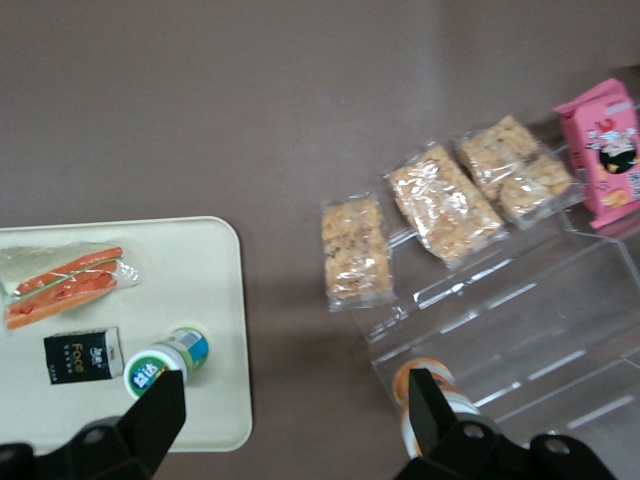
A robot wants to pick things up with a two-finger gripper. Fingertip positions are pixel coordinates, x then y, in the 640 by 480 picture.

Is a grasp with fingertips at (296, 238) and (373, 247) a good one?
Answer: No

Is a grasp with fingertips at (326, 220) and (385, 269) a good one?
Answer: No

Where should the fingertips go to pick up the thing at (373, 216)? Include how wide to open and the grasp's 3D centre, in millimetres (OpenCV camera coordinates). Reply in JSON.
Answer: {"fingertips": [[314, 253], [399, 244]], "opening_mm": 86, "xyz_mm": [33, 9, 392]}

